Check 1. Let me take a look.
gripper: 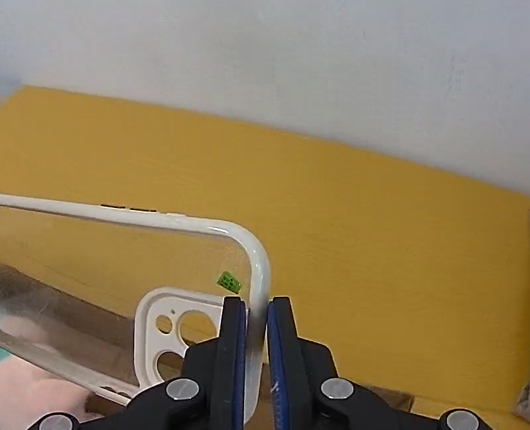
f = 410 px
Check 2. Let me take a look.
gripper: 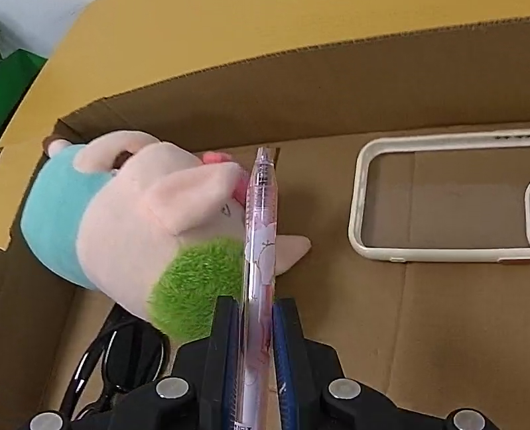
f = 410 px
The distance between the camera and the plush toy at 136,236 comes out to nineteen centimetres.
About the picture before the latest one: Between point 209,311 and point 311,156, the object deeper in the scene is point 311,156.
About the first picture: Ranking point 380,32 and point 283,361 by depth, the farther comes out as point 380,32.
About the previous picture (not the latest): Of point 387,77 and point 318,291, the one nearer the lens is point 318,291.
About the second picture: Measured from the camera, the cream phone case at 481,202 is twenty centimetres away.
